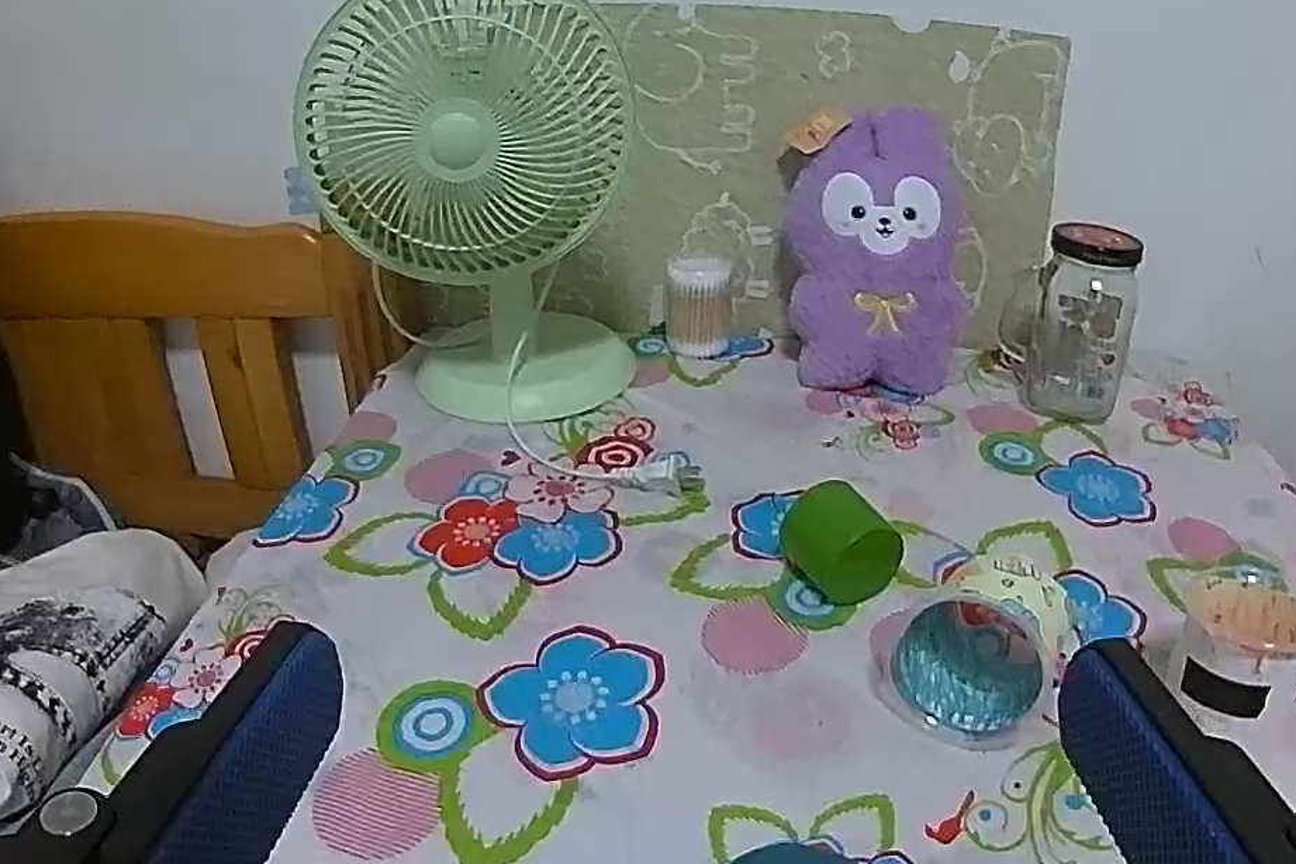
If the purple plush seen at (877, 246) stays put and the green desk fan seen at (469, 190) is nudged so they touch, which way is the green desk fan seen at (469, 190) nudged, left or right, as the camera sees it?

right

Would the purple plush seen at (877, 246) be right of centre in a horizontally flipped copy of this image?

no

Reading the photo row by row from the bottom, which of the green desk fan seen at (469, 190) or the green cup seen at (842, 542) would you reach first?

the green cup

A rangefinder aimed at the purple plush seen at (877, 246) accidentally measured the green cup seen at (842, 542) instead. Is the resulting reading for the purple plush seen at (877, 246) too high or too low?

too low

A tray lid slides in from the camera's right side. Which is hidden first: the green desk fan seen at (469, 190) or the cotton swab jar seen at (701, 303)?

the cotton swab jar

